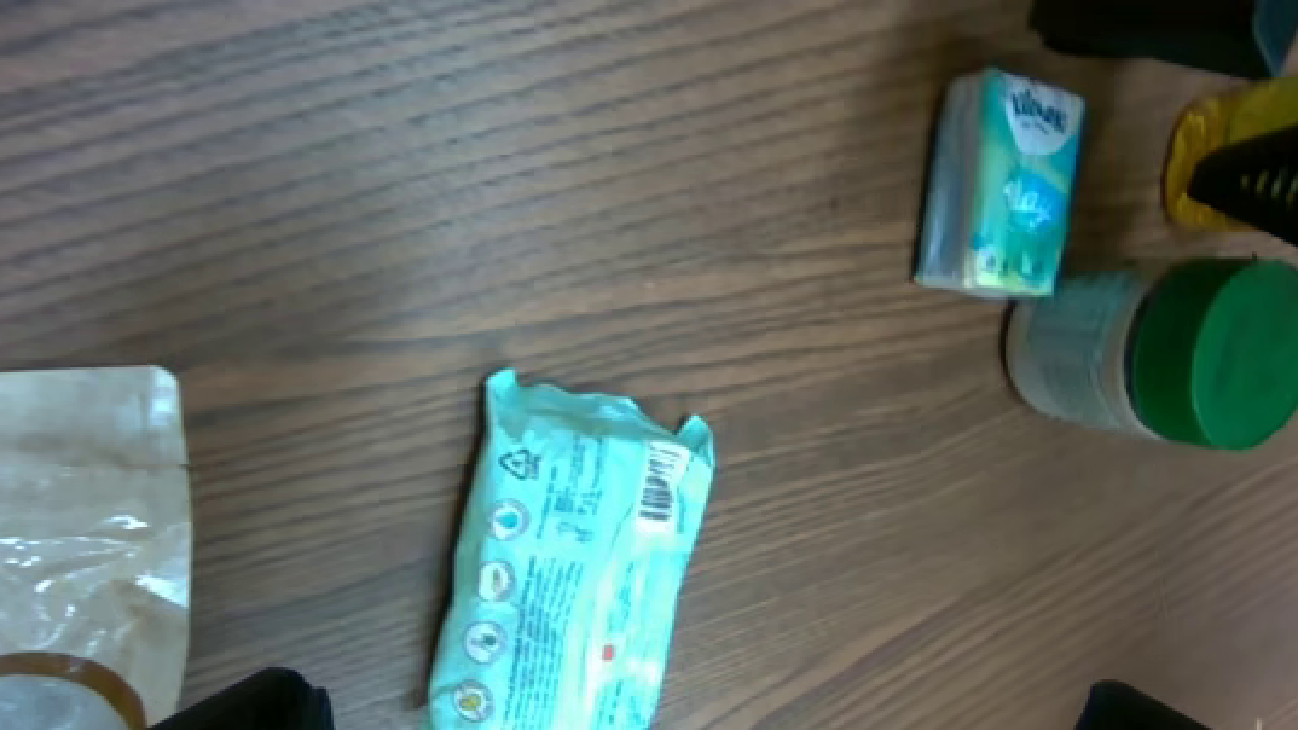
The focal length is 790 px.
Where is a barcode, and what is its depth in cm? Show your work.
Position in the image: (665, 455)
Opposite edges: (654, 531), (670, 443)
Span in the image = sqrt((670 - 654)^2 + (531 - 443)^2) = 89 px
True span ≈ 2.9 cm
Depth = focal length * true span / span in the image = 790 * 2.9 / 89 = 25.7 cm
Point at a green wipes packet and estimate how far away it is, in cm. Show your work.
Position in the image: (583, 511)
Opposite edges: (454, 567), (672, 609)
Span in the image = sqrt((672 - 454)^2 + (609 - 567)^2) = 222 px
True span ≈ 7.3 cm
Depth = focal length * true span / span in the image = 790 * 7.3 / 222 = 26.0 cm
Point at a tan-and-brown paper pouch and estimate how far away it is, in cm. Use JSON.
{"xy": [51, 479], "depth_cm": 19.5}
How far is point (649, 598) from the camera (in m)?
0.26
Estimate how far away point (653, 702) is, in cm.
27.2
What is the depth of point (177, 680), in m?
0.23
